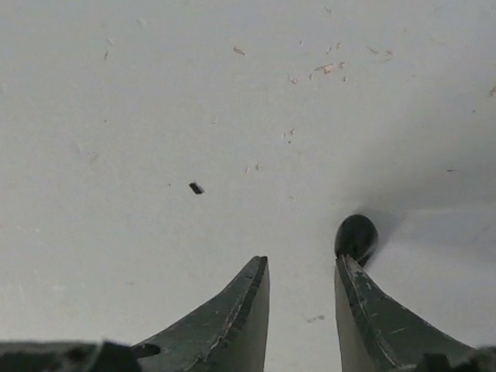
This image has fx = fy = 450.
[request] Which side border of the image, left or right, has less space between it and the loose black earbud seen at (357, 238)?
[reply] Right
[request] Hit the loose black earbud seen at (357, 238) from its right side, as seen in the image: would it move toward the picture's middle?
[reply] Yes
